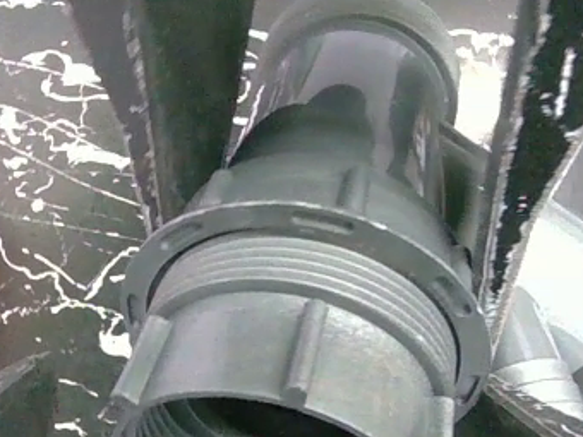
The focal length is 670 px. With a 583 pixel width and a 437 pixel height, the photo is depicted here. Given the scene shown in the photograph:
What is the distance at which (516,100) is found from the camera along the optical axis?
0.321ft

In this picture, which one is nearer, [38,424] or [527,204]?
[527,204]

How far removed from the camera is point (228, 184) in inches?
4.50

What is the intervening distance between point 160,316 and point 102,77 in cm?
4.4

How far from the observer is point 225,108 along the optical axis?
0.492 ft

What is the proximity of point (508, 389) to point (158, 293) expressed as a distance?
0.217 feet

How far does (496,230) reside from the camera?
4.39 inches

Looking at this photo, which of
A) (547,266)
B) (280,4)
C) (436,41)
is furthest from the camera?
(280,4)

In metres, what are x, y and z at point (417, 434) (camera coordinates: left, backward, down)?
(-0.018, -0.094, 0.031)

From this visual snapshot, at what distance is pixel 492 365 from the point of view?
0.138m

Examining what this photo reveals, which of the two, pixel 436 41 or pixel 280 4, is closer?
pixel 436 41

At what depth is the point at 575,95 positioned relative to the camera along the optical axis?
3.76 inches

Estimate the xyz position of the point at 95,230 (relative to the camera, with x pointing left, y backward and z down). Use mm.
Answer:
(107, -360, 7)

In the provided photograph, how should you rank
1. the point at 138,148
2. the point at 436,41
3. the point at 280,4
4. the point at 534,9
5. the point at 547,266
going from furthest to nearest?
the point at 280,4 → the point at 436,41 → the point at 547,266 → the point at 138,148 → the point at 534,9

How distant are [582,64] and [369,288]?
0.136 feet

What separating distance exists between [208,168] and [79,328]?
233 millimetres

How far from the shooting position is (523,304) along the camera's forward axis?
149mm

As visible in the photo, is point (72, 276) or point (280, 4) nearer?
point (72, 276)

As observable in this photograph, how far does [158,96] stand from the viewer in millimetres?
119

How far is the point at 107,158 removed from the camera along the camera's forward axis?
0.372 m

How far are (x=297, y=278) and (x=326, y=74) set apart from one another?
76mm

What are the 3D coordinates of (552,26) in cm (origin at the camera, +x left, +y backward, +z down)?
(-3.3, -9.0, -2.4)
